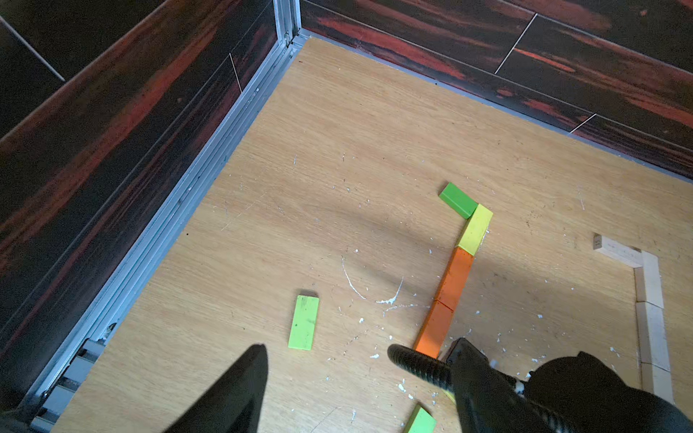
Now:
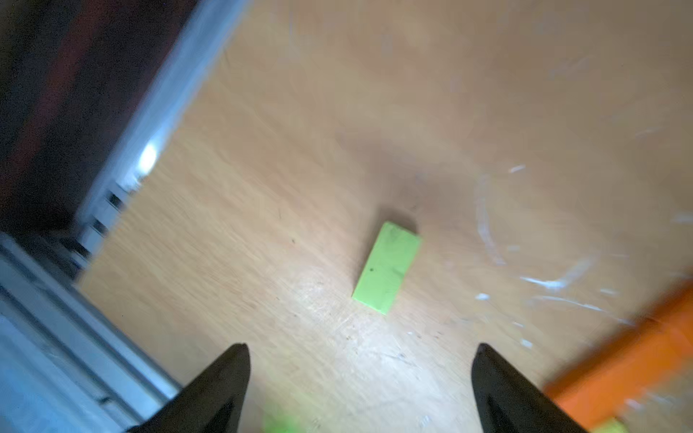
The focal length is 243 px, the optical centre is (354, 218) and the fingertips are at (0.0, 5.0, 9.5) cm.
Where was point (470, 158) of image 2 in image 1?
[334, 252]
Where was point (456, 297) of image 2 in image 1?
[348, 325]
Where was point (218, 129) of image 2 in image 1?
[182, 274]
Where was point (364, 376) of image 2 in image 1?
[307, 402]
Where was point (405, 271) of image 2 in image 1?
[315, 320]
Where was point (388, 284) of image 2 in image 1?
[307, 330]
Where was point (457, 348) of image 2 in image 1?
[358, 356]
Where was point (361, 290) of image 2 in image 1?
[292, 340]
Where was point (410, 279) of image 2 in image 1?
[320, 325]
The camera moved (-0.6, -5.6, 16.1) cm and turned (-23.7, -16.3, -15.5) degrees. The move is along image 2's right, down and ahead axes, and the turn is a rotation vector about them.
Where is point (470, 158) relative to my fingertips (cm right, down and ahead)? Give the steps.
Match in image 1: (334, 252)
Lens distortion: small
Corrected for the turn = (334, 252) rotated by (23.7, 16.3, 15.5) degrees = (410, 153)
Parallax in x = 410 - 470 = -60 px
Pixels from centre = 410 - 354 = 56 px
Depth = (focal length * move right - pixels from centre * move ahead) / parallax = (243 * (-0.6) - 56 * 16.1) / (-60) = (-145.8 - 901.6) / (-60) = -1047.4 / (-60) = 17.5 cm
Right of the camera: about 8.4 cm
Down from the camera: about -4.1 cm
From the fingertips = (right, down, depth) - fingertips = (8.4, -4.1, 17.5) - (0.0, 5.0, 9.5) = (8.4, -9.1, 8.0) cm
Is that point where the fingertips would close? no
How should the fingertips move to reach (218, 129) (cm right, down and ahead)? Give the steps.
Match in image 1: (182, 274)
Lens distortion: small
Corrected for the turn = (182, 274) rotated by (23.7, 16.3, 15.5) degrees = (273, 138)
Parallax in x = 273 - 218 = 55 px
Pixels from centre = 273 - 354 = -81 px
Depth = (focal length * move right - pixels from centre * move ahead) / parallax = (243 * (-0.6) - (-81) * 16.1) / 55 = (-145.8 - (-1304.1)) / 55 = 1158.3 / 55 = 21.1 cm
Right of the camera: about -11.8 cm
Down from the camera: about -7.3 cm
From the fingertips = (right, down, depth) - fingertips = (-11.8, -7.3, 21.1) - (0.0, 5.0, 9.5) = (-11.8, -12.3, 11.6) cm
Is that point where the fingertips would close? no
